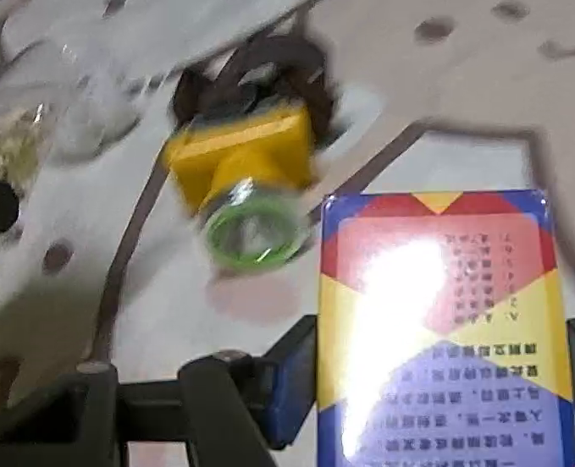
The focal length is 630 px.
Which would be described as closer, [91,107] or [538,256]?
[538,256]

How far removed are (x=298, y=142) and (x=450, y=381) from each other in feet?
0.69

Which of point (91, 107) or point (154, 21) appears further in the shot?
point (154, 21)

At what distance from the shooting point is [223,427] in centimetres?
7.8

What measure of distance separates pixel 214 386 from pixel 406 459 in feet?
0.13

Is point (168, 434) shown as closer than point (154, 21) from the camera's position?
Yes

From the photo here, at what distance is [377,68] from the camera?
0.37 meters

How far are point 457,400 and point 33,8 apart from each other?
55.6cm

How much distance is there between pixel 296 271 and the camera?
299 mm

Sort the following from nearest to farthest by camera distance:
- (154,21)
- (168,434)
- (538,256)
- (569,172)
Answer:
(168,434)
(538,256)
(569,172)
(154,21)

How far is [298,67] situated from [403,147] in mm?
71

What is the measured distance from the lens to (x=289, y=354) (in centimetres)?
11.8

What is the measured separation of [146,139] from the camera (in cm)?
38.4

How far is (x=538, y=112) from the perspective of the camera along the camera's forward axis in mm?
314

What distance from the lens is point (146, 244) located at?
1.087ft

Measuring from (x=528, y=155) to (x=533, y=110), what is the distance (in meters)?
0.03

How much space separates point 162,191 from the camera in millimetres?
353

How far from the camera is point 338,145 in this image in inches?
13.43

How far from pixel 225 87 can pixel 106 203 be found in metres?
0.10

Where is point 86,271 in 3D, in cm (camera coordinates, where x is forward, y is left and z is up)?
(33.0, 11.0, -2.2)

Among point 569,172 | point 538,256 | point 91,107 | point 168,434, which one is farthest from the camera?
point 91,107

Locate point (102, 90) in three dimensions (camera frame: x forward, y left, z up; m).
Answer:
(0.380, 0.120, 0.086)

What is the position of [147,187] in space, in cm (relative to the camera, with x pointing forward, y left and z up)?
(35.7, 8.1, 2.5)
